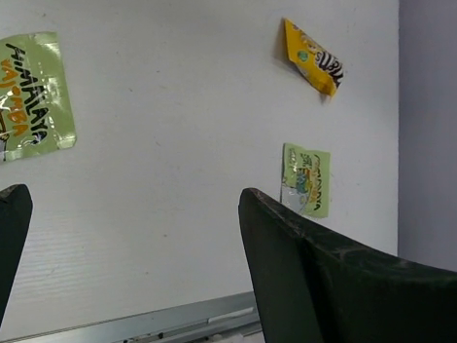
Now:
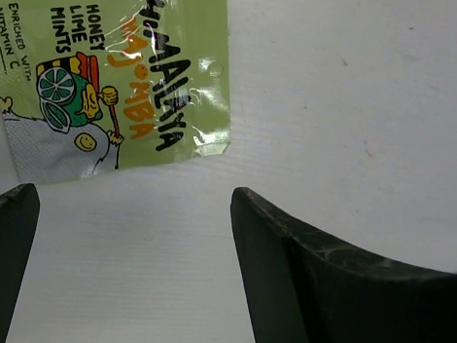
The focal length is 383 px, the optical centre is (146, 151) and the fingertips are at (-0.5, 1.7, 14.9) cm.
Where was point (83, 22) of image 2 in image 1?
out of view
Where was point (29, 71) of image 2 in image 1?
out of view
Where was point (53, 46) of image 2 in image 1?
out of view
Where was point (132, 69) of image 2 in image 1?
[10, 89]
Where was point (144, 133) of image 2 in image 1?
[22, 131]
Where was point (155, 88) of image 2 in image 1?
[26, 101]
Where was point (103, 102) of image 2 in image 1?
out of view
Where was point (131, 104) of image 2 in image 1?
[12, 111]
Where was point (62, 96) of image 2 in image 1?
out of view
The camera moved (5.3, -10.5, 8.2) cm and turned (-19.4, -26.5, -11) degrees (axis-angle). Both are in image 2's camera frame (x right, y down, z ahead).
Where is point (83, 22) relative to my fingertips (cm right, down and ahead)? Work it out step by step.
Same point in image 1: out of view, so can't triangulate
Depth by eye ≈ 16.3 cm
Right of the camera = (x − centre x) × depth ÷ focal length = (83 − 146) × 16.3 ÷ 383 = -2.7 cm
Down from the camera = (y − centre y) × depth ÷ focal length = (22 − 151) × 16.3 ÷ 383 = -5.5 cm
From the fingertips = (right, down, depth) − fingertips = (-2.7, -5.5, 16.3) − (-0.5, 1.7, 14.9) = (-2.2, -7.2, 1.4) cm
Is that point where the fingertips would close? no
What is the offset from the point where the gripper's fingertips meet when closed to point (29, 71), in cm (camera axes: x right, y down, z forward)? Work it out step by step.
Same point in image 1: out of view, so can't triangulate
Depth by eye ≈ 16.7 cm
Right of the camera = (x − centre x) × depth ÷ focal length = (29 − 146) × 16.7 ÷ 383 = -5.1 cm
Down from the camera = (y − centre y) × depth ÷ focal length = (71 − 151) × 16.7 ÷ 383 = -3.5 cm
From the fingertips = (right, down, depth) − fingertips = (-5.1, -3.5, 16.7) − (-0.5, 1.7, 14.9) = (-4.6, -5.2, 1.8) cm
Is that point where the fingertips would close? no
